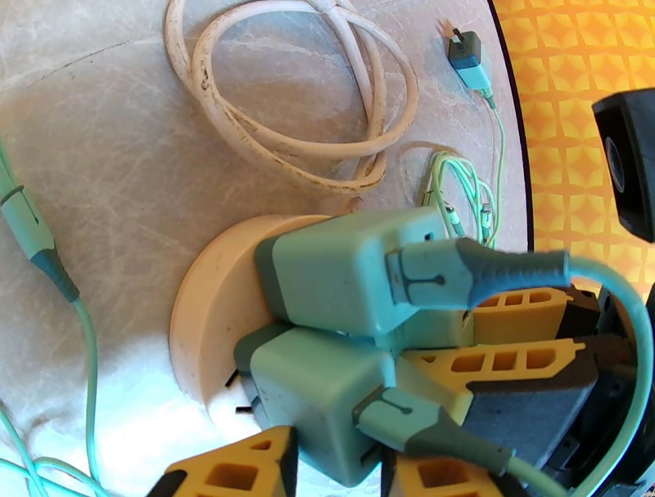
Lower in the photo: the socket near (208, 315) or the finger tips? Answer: The finger tips.
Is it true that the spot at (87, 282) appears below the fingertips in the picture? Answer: No.
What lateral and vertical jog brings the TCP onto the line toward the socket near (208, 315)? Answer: 39 mm to the left / 25 mm up.
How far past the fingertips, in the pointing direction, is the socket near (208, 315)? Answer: About 22 mm.
